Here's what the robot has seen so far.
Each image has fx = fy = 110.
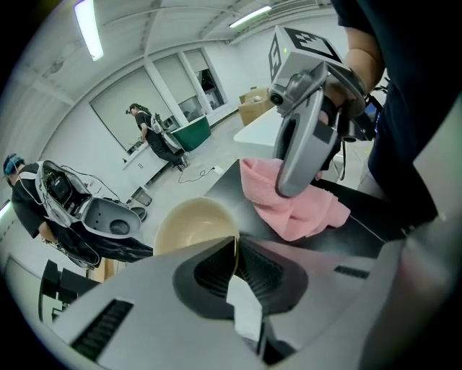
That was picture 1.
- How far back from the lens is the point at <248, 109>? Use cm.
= 201
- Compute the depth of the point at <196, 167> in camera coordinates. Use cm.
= 202
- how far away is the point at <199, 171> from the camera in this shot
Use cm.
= 188
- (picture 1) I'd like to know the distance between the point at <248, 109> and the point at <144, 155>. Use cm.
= 250
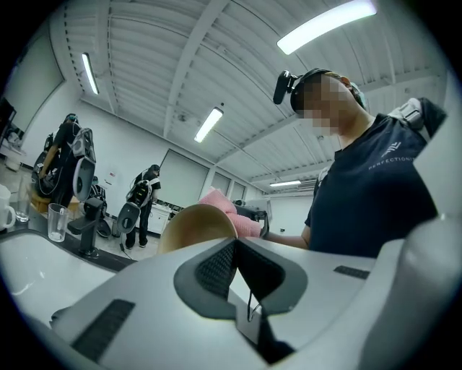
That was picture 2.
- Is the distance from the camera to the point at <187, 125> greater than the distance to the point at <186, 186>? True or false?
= false
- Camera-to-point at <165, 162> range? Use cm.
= 324
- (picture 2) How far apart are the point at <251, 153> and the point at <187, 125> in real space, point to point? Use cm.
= 198
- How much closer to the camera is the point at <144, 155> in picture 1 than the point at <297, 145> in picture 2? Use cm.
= 34
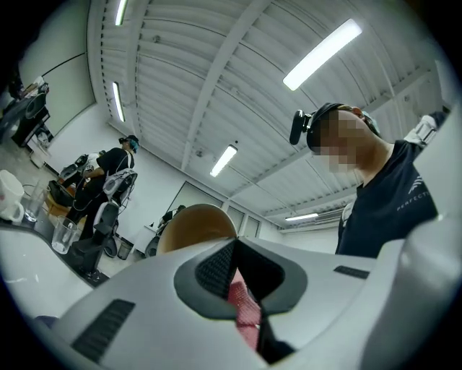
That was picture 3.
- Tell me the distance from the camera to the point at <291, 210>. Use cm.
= 327
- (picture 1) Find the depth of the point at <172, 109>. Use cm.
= 245
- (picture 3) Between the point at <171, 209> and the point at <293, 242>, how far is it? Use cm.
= 500
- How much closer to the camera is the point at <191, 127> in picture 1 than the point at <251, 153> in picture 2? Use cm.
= 82
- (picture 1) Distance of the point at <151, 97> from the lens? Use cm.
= 202
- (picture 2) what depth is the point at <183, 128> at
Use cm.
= 275
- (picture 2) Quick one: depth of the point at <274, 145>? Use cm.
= 256
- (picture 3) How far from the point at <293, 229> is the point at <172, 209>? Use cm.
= 476
